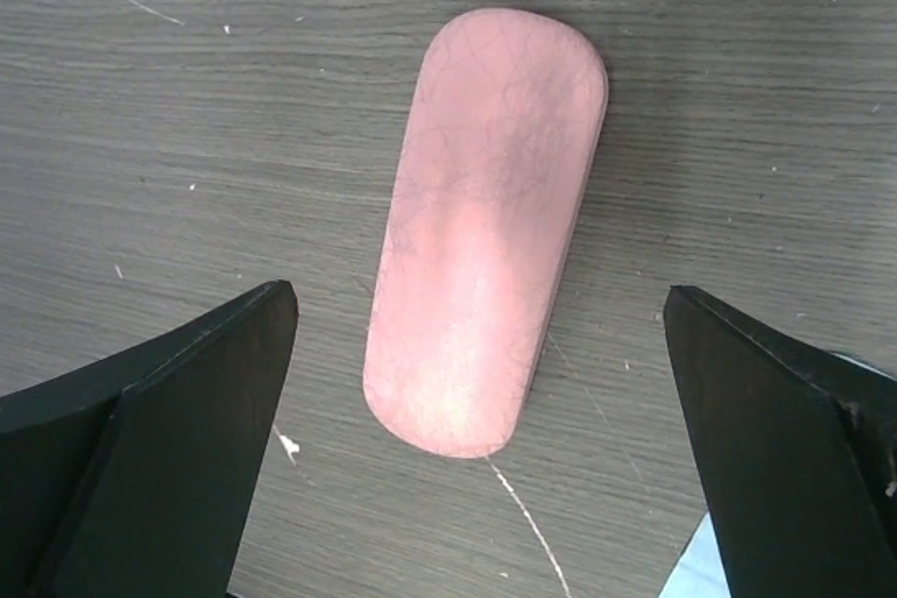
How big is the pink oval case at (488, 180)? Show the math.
Real size ≈ 15.3 cm
Edges: (418, 445), (533, 13)
Size in the image = √((533 − 418)² + (445 − 13)²) = 447 px
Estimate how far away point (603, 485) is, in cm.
24.8
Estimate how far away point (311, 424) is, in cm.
29.4
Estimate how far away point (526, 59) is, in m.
0.195
